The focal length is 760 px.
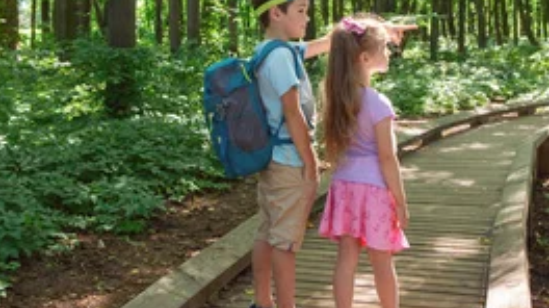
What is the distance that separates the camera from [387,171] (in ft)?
13.3

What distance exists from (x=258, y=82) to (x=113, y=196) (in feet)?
11.9

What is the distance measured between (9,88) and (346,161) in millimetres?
6931

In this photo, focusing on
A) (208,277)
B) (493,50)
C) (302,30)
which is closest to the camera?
(302,30)

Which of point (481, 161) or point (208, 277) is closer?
point (208, 277)

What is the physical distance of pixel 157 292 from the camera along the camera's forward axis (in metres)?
4.63

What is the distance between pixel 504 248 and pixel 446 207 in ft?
6.95

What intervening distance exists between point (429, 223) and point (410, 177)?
6.34ft

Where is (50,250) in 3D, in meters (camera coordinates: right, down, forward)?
(-1.69, 0.72, 5.88)

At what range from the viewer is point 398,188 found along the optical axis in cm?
405

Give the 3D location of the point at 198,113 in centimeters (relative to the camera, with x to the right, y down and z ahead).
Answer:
(-115, -63, 1155)

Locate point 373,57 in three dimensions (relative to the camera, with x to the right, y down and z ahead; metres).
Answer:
(0.53, -0.52, 4.01)

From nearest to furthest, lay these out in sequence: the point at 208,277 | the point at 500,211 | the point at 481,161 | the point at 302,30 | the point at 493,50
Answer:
the point at 302,30
the point at 208,277
the point at 500,211
the point at 481,161
the point at 493,50

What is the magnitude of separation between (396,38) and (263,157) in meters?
0.96

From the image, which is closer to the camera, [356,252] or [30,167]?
[356,252]

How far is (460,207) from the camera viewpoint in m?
7.57

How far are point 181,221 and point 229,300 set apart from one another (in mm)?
2263

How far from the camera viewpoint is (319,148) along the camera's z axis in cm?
1001

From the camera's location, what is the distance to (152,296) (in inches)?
181

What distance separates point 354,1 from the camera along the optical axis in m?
35.2

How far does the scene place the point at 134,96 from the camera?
431 inches

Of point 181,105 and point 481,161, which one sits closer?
point 481,161

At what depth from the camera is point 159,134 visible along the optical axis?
9377 mm
